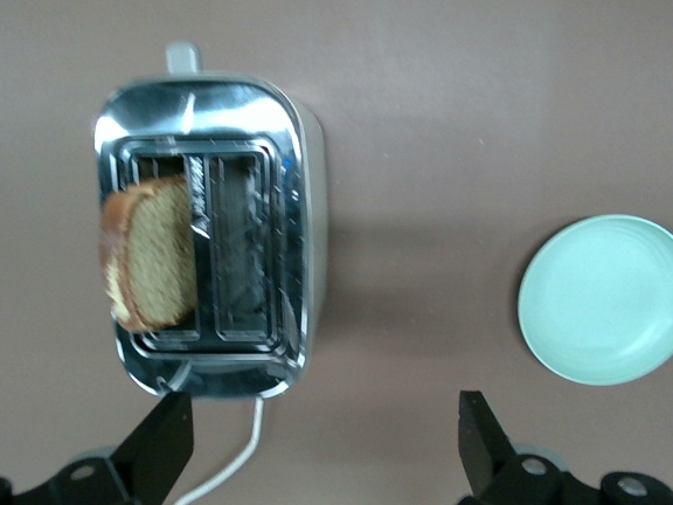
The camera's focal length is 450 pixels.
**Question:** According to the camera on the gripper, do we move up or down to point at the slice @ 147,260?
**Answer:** up

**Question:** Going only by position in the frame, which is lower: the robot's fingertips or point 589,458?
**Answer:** point 589,458

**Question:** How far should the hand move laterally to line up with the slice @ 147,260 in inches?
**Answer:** left: 5.2 inches

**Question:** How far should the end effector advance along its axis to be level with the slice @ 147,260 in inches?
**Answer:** 5.8 inches

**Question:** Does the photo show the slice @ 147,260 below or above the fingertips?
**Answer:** above

